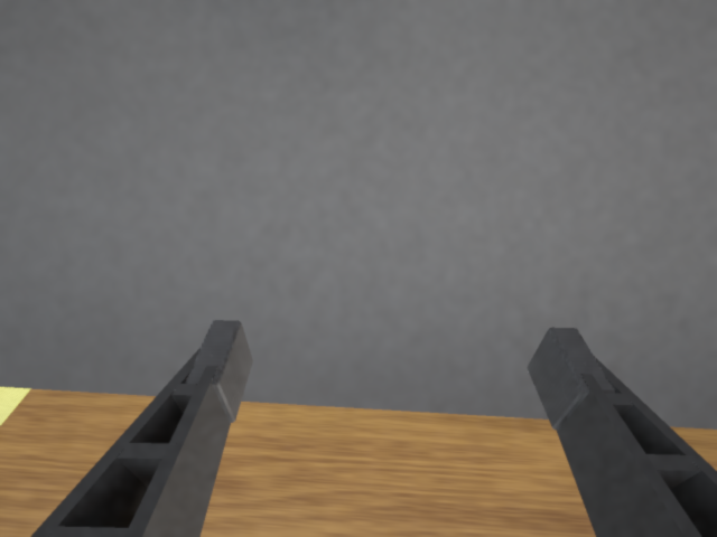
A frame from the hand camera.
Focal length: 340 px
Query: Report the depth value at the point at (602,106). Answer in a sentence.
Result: The point at (602,106) sits 0.133 meters from the camera.
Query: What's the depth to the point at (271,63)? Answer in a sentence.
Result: The point at (271,63) appears at a camera distance of 0.129 meters.
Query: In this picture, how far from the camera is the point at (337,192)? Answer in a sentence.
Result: Measured from the camera, the point at (337,192) is 0.164 meters away.
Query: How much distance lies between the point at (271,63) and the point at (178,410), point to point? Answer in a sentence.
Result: Going straight from the point at (271,63) to the point at (178,410) covers 0.121 meters.
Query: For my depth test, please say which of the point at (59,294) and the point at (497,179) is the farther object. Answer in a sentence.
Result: Ranking the point at (59,294) and the point at (497,179) by depth, the farther comes out as the point at (59,294).
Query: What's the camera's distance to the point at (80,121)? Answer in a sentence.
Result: The picture puts the point at (80,121) at a depth of 0.148 meters.
